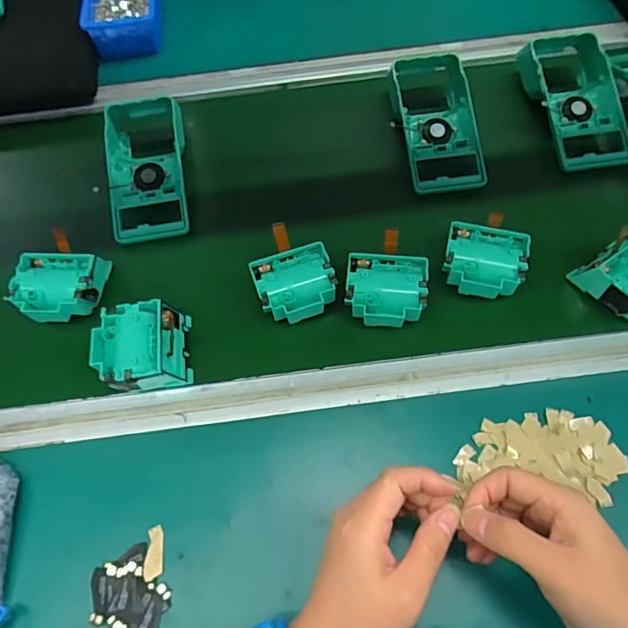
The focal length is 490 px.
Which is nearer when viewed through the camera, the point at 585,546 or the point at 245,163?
the point at 585,546

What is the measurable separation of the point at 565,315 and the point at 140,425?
1.337 ft

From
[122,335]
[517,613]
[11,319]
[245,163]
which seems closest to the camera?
[517,613]

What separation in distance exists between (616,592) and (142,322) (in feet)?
1.30

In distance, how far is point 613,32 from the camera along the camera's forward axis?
643mm

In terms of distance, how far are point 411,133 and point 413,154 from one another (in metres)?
0.03

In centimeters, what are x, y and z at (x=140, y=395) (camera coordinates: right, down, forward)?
(-15.7, 7.4, 44.7)

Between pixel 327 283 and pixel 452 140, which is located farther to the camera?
pixel 452 140

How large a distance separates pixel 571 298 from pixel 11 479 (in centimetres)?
52.2

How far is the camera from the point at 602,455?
0.40 m

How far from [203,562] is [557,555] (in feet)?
0.83

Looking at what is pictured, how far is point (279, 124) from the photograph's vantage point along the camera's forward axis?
2.118ft

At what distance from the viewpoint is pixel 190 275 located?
0.52 m

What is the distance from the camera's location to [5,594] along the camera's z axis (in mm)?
374

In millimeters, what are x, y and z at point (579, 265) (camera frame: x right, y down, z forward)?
(261, -47, 486)

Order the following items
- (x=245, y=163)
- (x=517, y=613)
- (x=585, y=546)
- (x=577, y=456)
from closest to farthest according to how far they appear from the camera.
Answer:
(x=585, y=546) < (x=517, y=613) < (x=577, y=456) < (x=245, y=163)

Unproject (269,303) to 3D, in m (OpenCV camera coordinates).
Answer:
(-0.040, -0.009, 0.446)

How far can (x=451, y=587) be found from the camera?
37.1 cm

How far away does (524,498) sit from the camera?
1.049 ft

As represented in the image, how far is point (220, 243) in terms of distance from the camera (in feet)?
1.80

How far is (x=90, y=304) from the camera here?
1.565 feet

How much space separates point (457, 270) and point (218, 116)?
1.255 ft

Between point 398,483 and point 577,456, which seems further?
point 577,456
